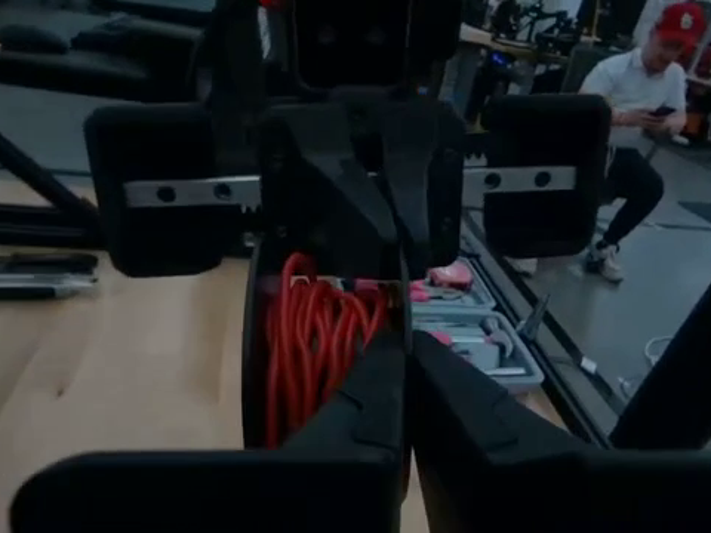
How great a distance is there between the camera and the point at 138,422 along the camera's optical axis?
406 millimetres

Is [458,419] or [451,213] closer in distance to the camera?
[458,419]

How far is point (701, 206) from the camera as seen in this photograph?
3.752 meters

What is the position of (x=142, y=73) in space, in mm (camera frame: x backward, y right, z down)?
(-892, -395, -359)

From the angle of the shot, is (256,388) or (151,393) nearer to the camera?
(256,388)

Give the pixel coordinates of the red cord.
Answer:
(311, 348)

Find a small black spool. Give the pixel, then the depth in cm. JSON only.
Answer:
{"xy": [252, 348], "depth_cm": 10.3}

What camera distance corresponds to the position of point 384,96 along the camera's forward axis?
195 mm

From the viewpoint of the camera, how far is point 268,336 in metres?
0.108

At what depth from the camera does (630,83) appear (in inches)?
87.55

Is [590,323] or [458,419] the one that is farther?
[590,323]

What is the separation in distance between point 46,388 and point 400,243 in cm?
43.3

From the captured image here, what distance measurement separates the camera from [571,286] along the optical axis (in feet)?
7.651

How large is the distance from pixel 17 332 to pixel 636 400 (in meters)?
1.053

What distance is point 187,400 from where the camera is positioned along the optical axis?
436mm

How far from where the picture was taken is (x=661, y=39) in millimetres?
2125

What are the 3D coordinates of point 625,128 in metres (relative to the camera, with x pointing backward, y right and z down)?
(-2.272, 1.288, -0.660)

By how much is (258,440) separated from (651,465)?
0.266 feet

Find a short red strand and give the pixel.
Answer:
(372,285)

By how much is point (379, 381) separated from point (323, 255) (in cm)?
7.7
